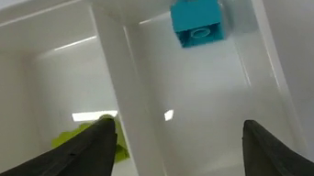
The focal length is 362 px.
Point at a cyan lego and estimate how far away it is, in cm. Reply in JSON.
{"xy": [195, 20], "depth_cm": 22.9}
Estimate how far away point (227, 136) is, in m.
0.260
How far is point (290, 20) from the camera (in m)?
0.259
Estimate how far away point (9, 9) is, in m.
0.190
